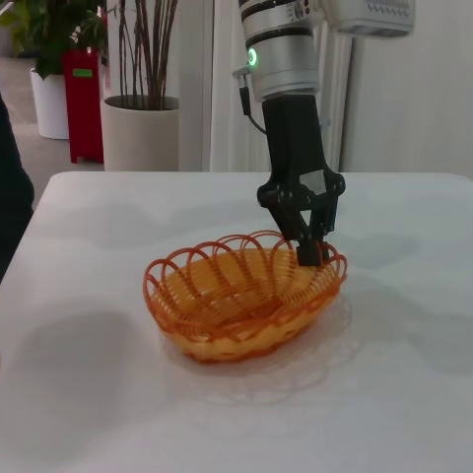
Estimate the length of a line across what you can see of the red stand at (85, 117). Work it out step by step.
True size ≈ 56.9 cm
Edge pixels: (80, 52), (89, 159)
Apparent size = √((89 - 80)² + (159 - 52)²) = 107 px
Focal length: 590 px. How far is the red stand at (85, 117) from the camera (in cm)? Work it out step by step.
Distance = focal length · true size / apparent size = 590 · 56.9 / 107 = 313.7 cm
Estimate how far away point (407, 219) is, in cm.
71.0
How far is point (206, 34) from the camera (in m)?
2.008
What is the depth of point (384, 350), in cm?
44.7
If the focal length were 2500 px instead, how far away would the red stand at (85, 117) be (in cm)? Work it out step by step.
Distance = focal length · true size / apparent size = 2500 · 56.9 / 107 = 1329.4 cm
